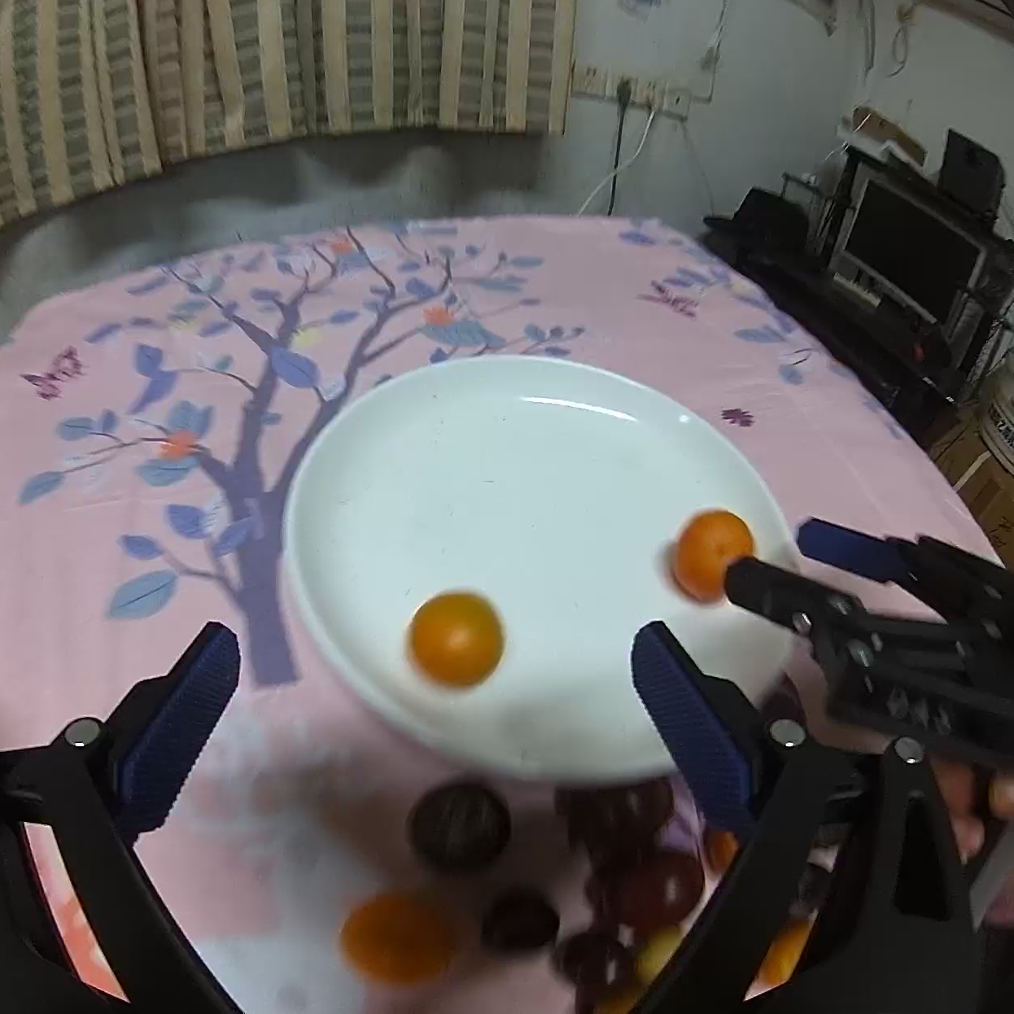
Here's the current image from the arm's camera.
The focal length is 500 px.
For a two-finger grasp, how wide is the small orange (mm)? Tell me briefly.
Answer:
It's about 38 millimeters across.
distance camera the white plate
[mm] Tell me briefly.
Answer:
Looks like 289 millimeters.
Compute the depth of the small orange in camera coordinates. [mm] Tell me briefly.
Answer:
It's 183 millimeters away.
